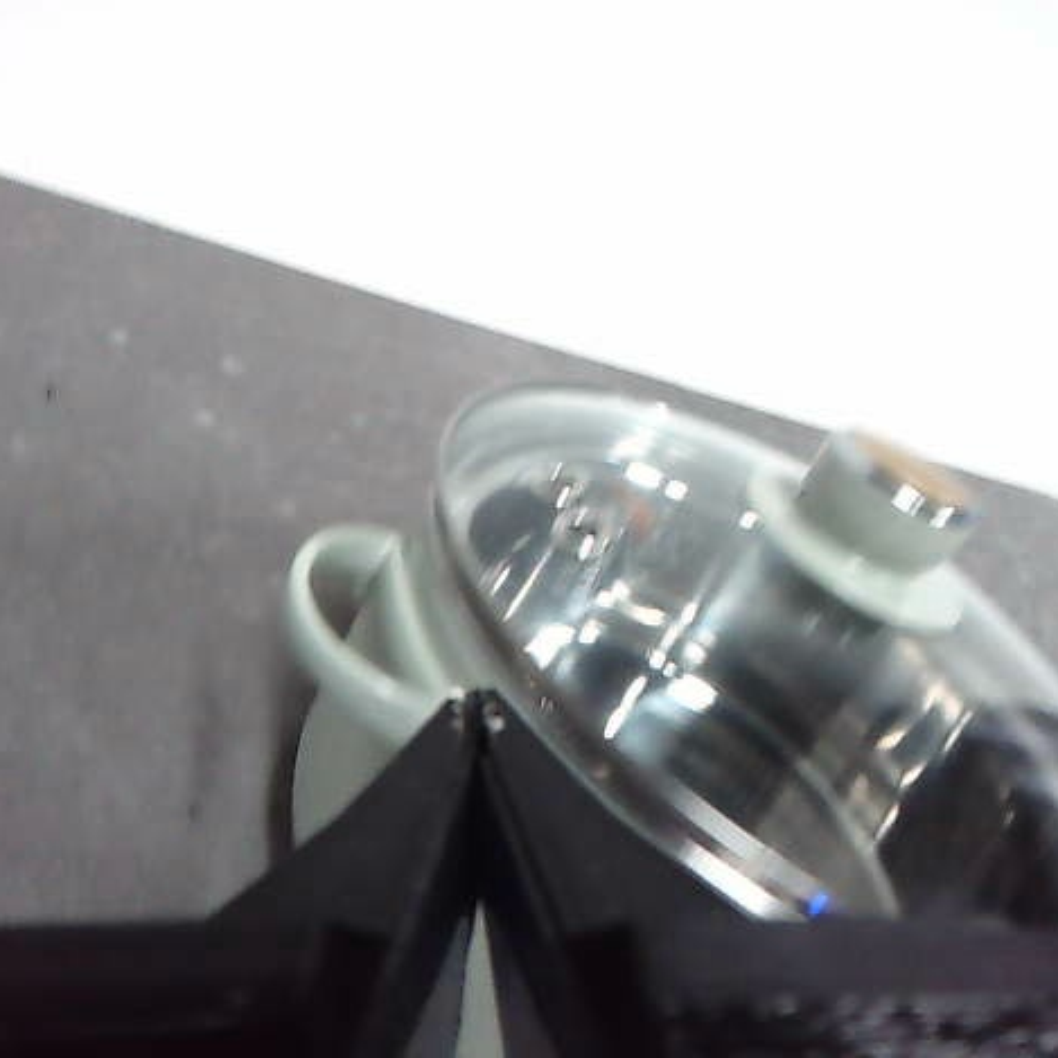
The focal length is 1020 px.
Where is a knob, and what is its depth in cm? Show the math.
Location: (876, 515)
Opposite edges: (814, 465), (960, 546)
Apparent size = sqrt((960 - 814)^2 + (546 - 465)^2) = 167 px
Physical size ≈ 4.3 cm
Depth = focal length * physical size / apparent size = 1020 * 4.3 / 167 = 26.3 cm
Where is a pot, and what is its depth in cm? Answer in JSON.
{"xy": [341, 756], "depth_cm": 29.4}
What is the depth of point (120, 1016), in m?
0.052
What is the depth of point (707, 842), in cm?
21.5
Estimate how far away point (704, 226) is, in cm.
85.1
